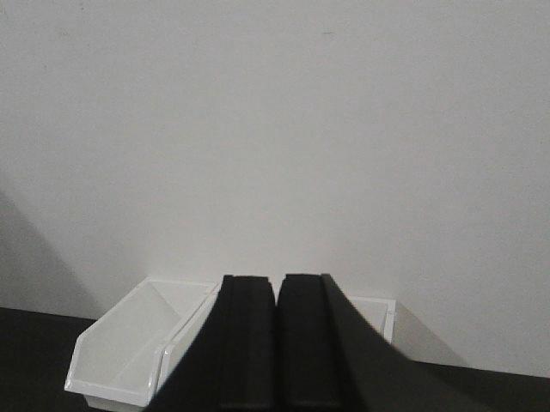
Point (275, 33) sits 64cm from the camera.
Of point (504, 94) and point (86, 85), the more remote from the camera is point (86, 85).
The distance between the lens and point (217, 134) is 72cm.
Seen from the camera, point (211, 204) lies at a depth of 77cm.
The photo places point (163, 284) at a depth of 85cm.
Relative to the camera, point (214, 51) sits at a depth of 68cm.
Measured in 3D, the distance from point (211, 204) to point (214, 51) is 26cm.
